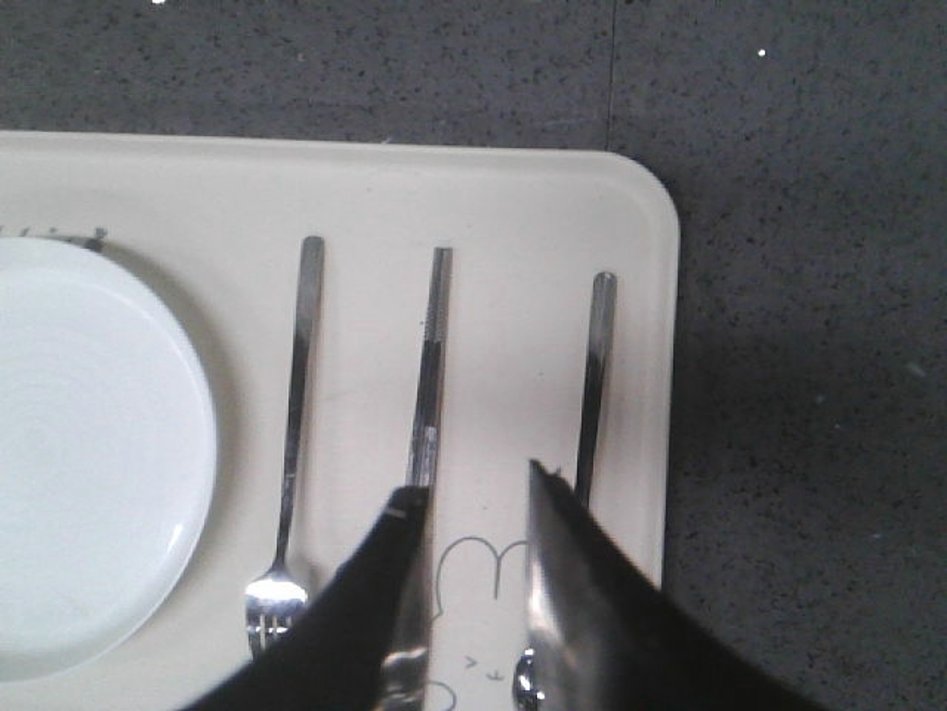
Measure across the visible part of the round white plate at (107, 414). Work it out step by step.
Real size ≈ 15.5 cm
Opposite edges: (108, 261), (108, 649)
Size in the image = 649 - 261 = 388 px
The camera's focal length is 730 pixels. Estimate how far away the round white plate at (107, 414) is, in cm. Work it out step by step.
Distance = focal length × real size / size in the image = 730 × 15.5 / 388 = 29.2 cm
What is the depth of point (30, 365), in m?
0.32
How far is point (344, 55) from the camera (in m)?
0.32
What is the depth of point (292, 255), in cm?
31.4
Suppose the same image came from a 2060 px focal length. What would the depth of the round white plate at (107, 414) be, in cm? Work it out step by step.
Distance = focal length × real size / size in the image = 2060 × 15.5 / 388 = 82.3 cm
